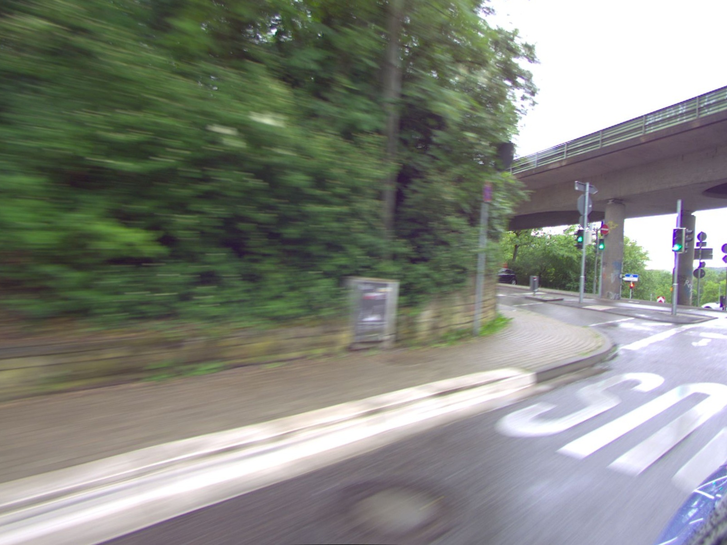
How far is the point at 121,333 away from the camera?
4.65 m

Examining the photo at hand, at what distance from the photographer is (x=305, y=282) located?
21.4 ft

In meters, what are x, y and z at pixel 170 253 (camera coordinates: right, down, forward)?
(-2.48, -0.23, 5.69)

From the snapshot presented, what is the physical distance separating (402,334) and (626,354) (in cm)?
420

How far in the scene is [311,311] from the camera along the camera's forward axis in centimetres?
638

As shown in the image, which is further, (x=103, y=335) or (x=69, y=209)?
(x=69, y=209)

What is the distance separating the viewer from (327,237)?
21.2ft

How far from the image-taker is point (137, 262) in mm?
5949

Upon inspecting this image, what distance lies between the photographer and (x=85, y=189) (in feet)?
17.8

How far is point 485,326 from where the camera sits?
951 centimetres

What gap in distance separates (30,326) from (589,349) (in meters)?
8.01

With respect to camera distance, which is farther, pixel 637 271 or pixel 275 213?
pixel 637 271

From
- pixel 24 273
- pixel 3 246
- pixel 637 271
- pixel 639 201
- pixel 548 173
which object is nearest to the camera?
pixel 24 273

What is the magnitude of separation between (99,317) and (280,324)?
6.87 ft

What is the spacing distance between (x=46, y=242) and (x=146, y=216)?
103 cm

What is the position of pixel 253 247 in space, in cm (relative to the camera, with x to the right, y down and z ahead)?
(-162, -36, 656)

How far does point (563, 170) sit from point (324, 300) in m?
25.5

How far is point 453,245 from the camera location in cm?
896

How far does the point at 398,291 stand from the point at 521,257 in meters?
40.5

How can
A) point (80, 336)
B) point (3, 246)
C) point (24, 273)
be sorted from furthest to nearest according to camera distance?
1. point (3, 246)
2. point (24, 273)
3. point (80, 336)

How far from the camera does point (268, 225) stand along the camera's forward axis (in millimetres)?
6207

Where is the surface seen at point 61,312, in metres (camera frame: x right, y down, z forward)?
(-3.22, 0.41, 4.69)

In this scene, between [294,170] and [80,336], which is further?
[294,170]
